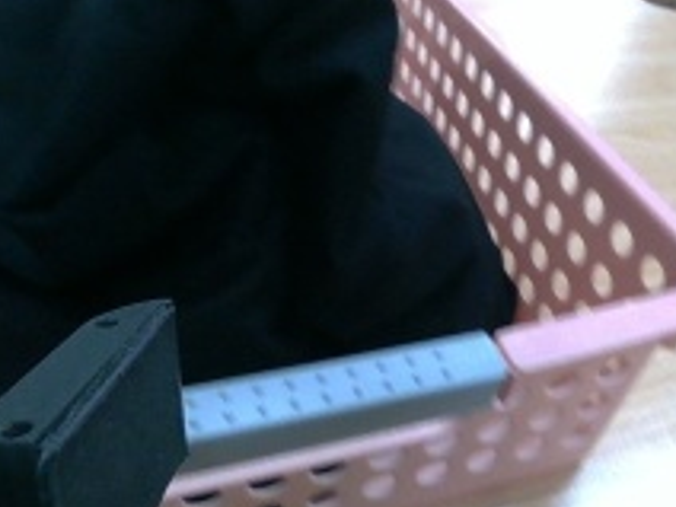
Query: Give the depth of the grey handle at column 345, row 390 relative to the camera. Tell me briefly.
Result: Somewhere near 12.6 cm.
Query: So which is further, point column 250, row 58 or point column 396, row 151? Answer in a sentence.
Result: That's point column 396, row 151.
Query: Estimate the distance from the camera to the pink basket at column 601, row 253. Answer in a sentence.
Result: That's 19.6 cm.
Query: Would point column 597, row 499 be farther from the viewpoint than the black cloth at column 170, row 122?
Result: yep
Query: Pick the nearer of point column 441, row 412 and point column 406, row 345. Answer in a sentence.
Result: Point column 441, row 412 is nearer.
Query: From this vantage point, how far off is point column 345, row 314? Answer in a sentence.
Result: The camera is 17.5 cm from point column 345, row 314.
